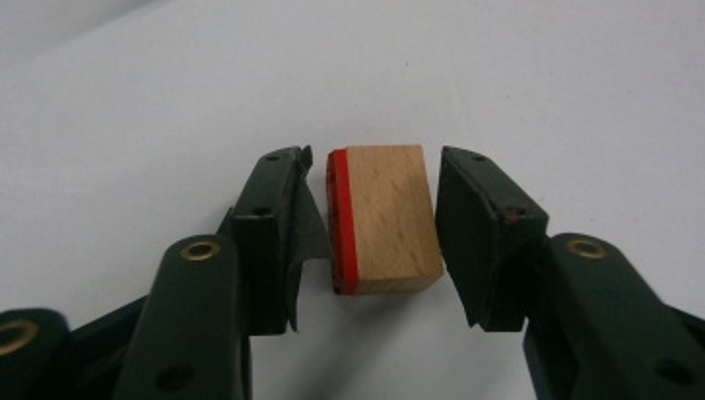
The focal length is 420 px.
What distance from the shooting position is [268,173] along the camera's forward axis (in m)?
0.092

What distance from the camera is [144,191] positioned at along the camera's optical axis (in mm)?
113

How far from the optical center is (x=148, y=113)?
0.406ft

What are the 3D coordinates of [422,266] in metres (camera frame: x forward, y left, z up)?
(0.092, -0.015, -0.015)

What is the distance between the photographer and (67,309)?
9.8cm

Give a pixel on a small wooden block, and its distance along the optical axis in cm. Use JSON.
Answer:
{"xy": [389, 218], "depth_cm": 9.5}

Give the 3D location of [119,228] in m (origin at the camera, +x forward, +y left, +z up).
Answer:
(0.108, 0.060, -0.007)

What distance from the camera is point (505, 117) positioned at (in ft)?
0.458

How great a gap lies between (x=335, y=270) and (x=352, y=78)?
0.066m

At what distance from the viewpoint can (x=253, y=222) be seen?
0.249 feet

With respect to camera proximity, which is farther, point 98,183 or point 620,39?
point 620,39

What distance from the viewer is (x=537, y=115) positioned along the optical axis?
0.141 metres

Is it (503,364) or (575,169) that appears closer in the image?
(503,364)

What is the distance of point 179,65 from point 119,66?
0.018 meters

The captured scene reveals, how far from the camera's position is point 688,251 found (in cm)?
12.6

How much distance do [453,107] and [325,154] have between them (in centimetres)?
4.6

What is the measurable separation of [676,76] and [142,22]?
0.191m

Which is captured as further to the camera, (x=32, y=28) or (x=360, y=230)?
(x=32, y=28)
